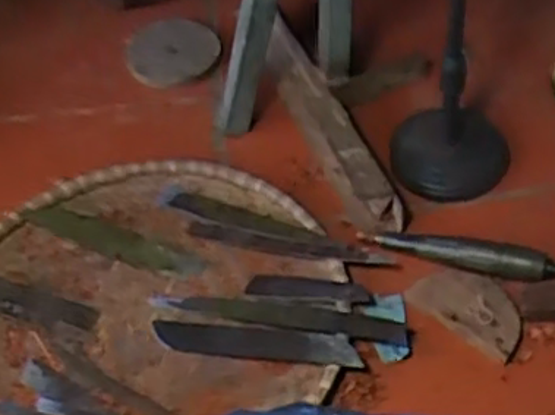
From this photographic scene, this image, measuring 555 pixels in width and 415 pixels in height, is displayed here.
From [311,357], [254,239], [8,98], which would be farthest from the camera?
[8,98]

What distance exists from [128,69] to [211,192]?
0.702 ft

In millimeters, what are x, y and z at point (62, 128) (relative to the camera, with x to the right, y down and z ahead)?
(-215, -78, 882)

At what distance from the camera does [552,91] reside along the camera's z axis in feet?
2.830

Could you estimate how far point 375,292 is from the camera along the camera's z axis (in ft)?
2.379

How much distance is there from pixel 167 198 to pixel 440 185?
26.0cm

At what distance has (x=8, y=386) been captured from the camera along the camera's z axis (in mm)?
702

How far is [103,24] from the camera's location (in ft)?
3.201

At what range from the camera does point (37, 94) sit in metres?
0.921

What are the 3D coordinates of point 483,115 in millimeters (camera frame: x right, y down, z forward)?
(206, -92, 846)

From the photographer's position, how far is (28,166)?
893mm

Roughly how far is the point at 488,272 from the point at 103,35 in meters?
0.507

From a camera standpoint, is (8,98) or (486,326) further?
(8,98)

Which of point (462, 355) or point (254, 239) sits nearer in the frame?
point (462, 355)

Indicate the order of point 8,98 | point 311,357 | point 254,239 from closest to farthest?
1. point 311,357
2. point 254,239
3. point 8,98

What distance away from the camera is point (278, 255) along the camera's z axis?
0.762 meters

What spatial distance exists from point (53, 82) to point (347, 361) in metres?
0.462

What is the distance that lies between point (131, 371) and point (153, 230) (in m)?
0.146

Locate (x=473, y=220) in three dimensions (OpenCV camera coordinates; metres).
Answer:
(0.182, 0.012, 0.784)

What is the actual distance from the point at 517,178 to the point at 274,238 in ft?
0.781

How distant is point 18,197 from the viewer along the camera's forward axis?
904mm

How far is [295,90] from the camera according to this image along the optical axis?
34.65 inches
